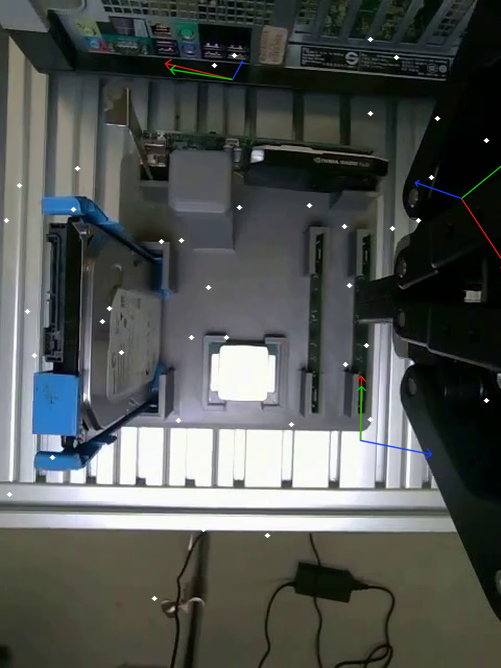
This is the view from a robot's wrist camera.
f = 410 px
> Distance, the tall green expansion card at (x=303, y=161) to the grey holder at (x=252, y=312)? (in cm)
Roughly 12.0 cm.
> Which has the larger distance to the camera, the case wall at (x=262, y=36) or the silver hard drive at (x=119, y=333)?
The case wall.
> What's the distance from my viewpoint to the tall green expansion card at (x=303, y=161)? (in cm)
Roughly 25.6 cm.
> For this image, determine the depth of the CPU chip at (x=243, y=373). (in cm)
Roughly 31.5 cm.
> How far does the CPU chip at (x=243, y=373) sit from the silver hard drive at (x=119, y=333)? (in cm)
Roughly 11.8 cm.
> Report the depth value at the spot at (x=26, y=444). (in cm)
Roughly 33.4 cm.
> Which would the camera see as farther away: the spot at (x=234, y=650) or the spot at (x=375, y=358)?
The spot at (x=234, y=650).
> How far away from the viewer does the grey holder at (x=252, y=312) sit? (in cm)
Roughly 32.8 cm.
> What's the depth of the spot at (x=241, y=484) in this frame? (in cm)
Roughly 34.2 cm.
